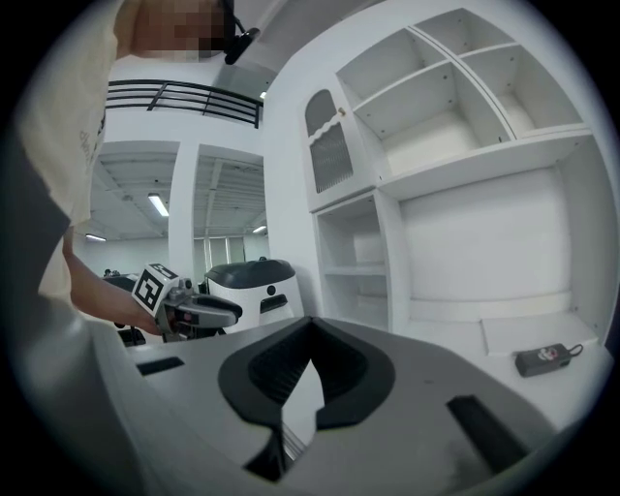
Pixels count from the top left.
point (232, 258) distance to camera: 6.40 m
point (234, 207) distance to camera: 3.74 m
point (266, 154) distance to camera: 1.60 m
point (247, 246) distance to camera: 6.59 m
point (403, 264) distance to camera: 0.48 m
